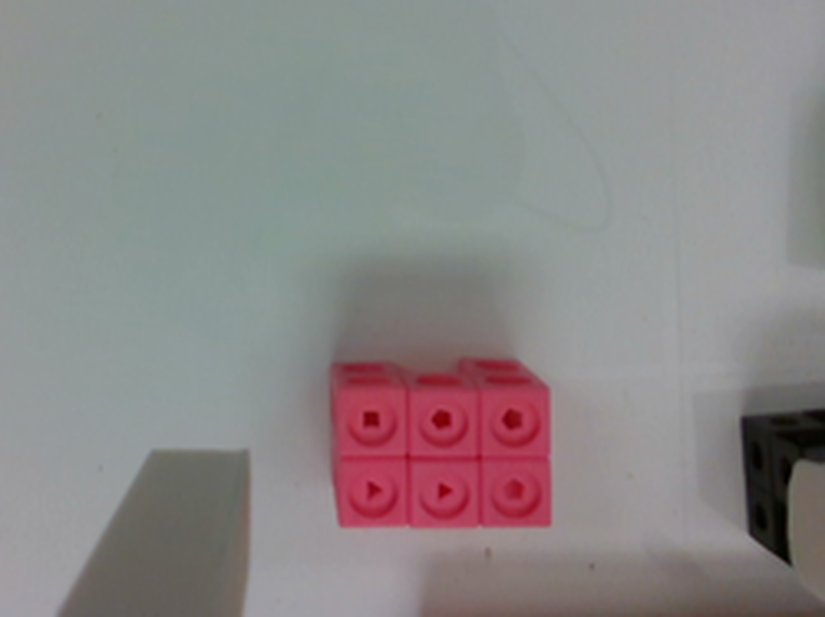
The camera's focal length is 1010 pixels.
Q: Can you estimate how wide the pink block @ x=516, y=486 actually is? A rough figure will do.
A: 2cm.
